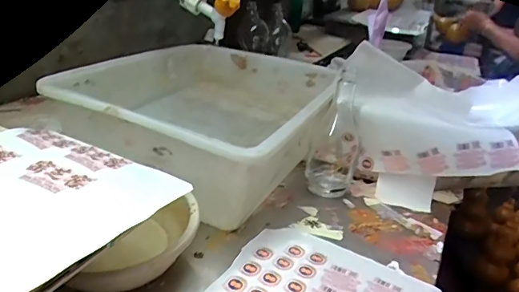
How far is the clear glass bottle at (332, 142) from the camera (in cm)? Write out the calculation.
Edges: (354, 74), (319, 196)
Real span ≈ 21.9 cm
Apparent span = √((354 − 319)² + (196 − 74)²) = 127 px
Focal length ≈ 450 px
Depth = focal length × real span / apparent span = 450 × 21.9 / 127 = 77.6 cm
